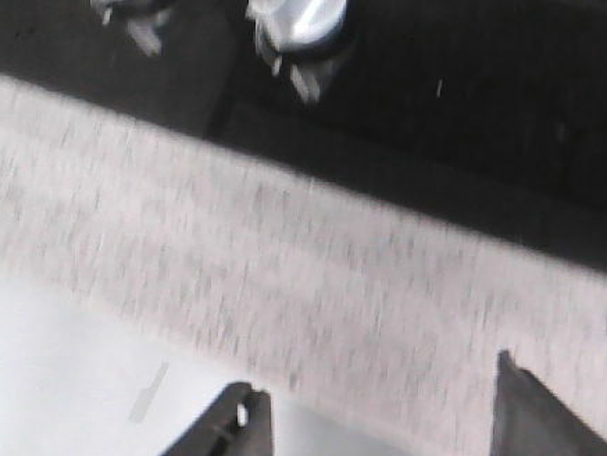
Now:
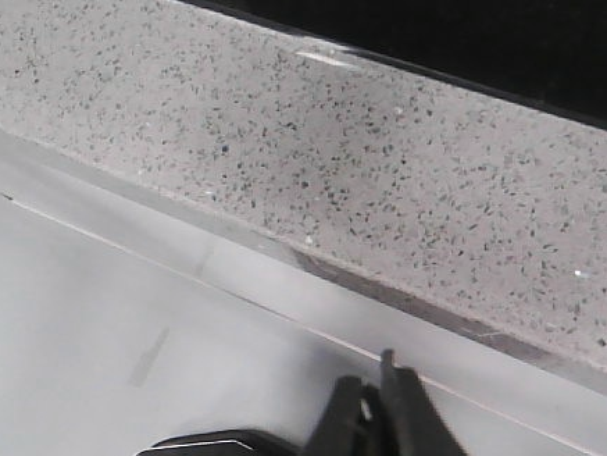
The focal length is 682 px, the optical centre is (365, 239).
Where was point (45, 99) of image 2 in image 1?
[26, 233]
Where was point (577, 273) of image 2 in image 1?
hidden
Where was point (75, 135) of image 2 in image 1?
[56, 274]
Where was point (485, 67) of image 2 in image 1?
[463, 207]
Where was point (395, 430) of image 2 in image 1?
on the gripper
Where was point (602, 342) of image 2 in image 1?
out of view
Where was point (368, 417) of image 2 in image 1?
on the gripper
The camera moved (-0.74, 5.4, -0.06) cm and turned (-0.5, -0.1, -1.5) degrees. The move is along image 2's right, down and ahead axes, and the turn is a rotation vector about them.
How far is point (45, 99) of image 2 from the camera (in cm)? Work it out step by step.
Match in image 1: (26, 233)
Lens distortion: small
With the camera's turn undone = (26, 233) rotated by (0.5, 0.1, 1.5) degrees = (28, 218)
Disparity in y = 218 - 99 = 119 px
Pixels from centre = 218 - 239 = -21 px
Depth = (focal length · move down - pixels from centre · move ahead) / disparity = (682 · 5.4 - (-21) · (-0.06)) / 119 = (3682.8 - 1.26) / 119 = 3681.54 / 119 = 30.9 cm
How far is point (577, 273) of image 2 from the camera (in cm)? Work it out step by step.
Match in image 1: hidden, so can't triangulate
Estimated depth ≈ 24.3 cm
